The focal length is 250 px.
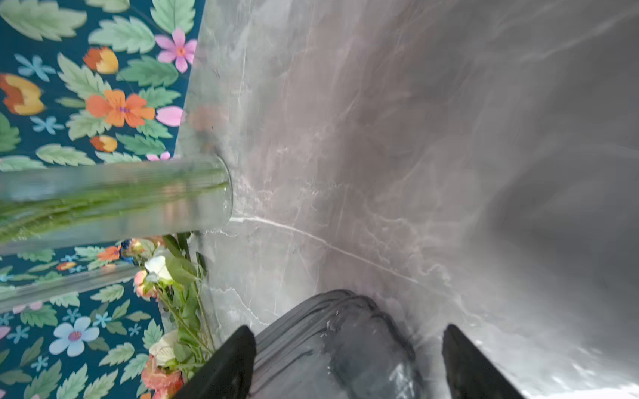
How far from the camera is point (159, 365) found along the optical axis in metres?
0.578

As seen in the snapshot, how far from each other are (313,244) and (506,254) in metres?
0.139

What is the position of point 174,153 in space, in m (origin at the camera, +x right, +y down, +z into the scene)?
(-0.292, -0.088, 0.536)

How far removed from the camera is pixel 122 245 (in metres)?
0.707

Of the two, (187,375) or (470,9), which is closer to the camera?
(470,9)

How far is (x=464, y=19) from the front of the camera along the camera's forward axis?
11.1cm

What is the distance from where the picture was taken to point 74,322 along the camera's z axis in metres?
0.751

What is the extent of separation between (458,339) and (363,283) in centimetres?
9.8

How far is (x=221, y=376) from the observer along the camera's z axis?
8.4 centimetres

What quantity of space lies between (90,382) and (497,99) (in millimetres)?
1016

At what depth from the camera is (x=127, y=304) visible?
822mm

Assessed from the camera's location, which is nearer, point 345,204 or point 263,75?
point 345,204

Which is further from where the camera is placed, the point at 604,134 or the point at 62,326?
the point at 62,326

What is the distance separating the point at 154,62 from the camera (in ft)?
1.290

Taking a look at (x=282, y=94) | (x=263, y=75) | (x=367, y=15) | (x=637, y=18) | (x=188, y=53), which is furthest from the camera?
(x=188, y=53)

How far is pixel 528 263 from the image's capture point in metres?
0.103

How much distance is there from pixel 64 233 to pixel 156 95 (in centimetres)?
26.1

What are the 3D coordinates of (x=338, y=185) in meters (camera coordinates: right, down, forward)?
(0.015, -0.010, 0.184)

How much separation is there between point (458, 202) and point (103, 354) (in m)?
0.984

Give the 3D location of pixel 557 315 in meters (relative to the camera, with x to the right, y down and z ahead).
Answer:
(0.099, 0.045, 0.097)

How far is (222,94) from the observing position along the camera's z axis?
31.8 centimetres

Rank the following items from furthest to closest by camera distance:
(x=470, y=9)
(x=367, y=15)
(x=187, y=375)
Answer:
(x=187, y=375), (x=367, y=15), (x=470, y=9)

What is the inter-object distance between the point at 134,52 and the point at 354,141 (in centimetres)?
38.2
